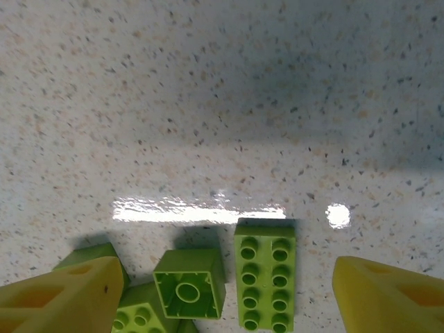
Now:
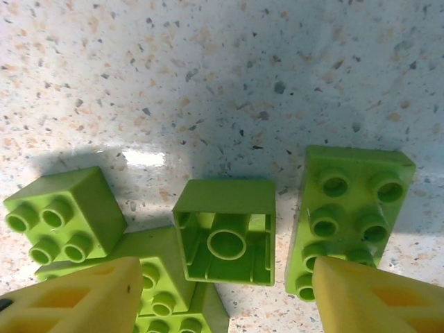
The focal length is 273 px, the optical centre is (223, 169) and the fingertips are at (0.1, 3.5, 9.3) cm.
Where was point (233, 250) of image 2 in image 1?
[192, 296]
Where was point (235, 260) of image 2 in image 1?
[195, 302]
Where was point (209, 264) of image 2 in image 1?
[180, 306]
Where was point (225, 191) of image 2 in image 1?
[186, 258]
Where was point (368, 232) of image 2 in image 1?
[276, 280]
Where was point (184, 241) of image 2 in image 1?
[161, 291]
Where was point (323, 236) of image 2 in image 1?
[249, 284]
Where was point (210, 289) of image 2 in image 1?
[189, 326]
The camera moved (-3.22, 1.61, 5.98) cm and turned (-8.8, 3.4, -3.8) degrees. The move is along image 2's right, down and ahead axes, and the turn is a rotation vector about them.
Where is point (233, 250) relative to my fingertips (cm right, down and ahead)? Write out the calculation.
Same point in image 1: (192, 296)
Lens distortion: small
Corrected for the turn = (192, 296) rotated by (8.8, -3.4, 3.8) degrees = (171, 246)
Shift in x = 171 - 233 = -62 px
Pixels from centre = 171 - 223 = -52 px
Depth = (focal length * move right - pixels from centre * move ahead) / shift = (273 * (-3.22) - (-52) * 5.98) / (-62) = (-879.06 - (-310.96)) / (-62) = -568.1 / (-62) = 9.2 cm
Right of the camera = (x - centre x) * depth / focal length = (233 - 223) * 9.2 / 273 = 0.3 cm
Down from the camera = (y - centre y) * depth / focal length = (250 - 169) * 9.2 / 273 = 2.7 cm
Offset = (right, down, depth) - fingertips = (0.3, 2.7, 9.2) - (0.1, 3.5, 9.3) = (0.2, -0.8, -0.1) cm
Would closing now pinch that exact spot? yes
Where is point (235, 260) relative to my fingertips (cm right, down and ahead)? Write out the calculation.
Same point in image 1: (195, 302)
Lens distortion: small
Corrected for the turn = (195, 302) rotated by (8.8, -3.4, 3.8) degrees = (174, 252)
Shift in x = 174 - 235 = -61 px
Pixels from centre = 174 - 223 = -49 px
Depth = (focal length * move right - pixels from centre * move ahead) / shift = (273 * (-3.22) - (-49) * 5.98) / (-61) = (-879.06 - (-293.02)) / (-61) = -586.04 / (-61) = 9.6 cm
Right of the camera = (x - centre x) * depth / focal length = (235 - 223) * 9.6 / 273 = 0.4 cm
Down from the camera = (y - centre y) * depth / focal length = (260 - 169) * 9.6 / 273 = 3.2 cm
Offset = (right, down, depth) - fingertips = (0.4, 3.2, 9.6) - (0.1, 3.5, 9.3) = (0.3, -0.3, 0.3) cm
Would closing now pinch that exact spot? yes
